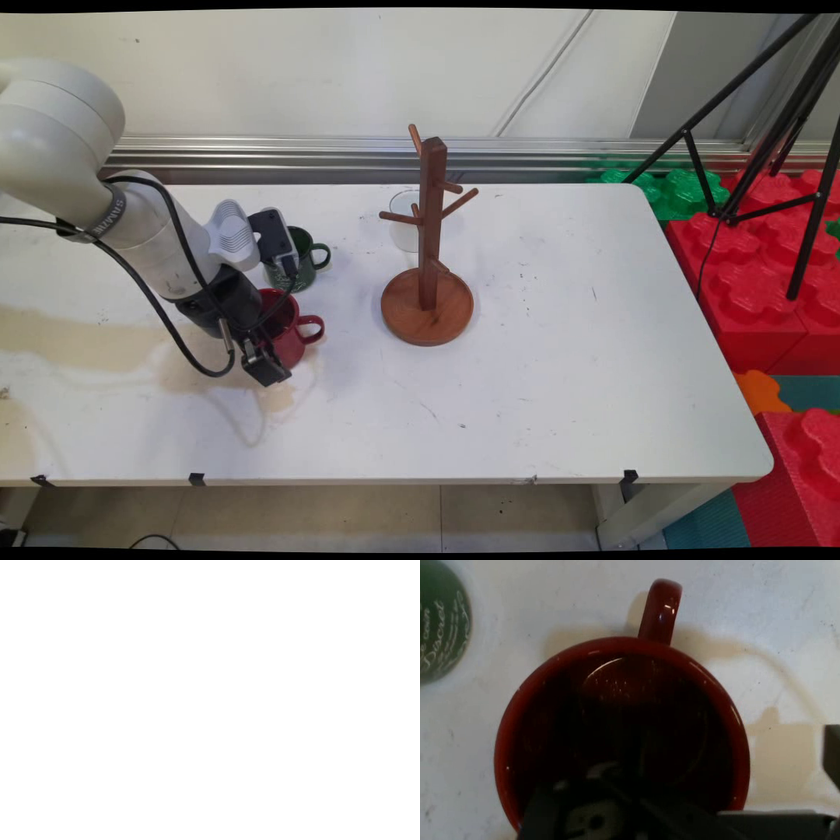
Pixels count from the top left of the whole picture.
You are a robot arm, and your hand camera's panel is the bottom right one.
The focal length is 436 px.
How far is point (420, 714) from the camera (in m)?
0.256
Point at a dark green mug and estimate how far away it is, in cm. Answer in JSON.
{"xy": [438, 626], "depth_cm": 20.9}
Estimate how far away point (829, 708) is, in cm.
24.7
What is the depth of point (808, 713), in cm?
24.7
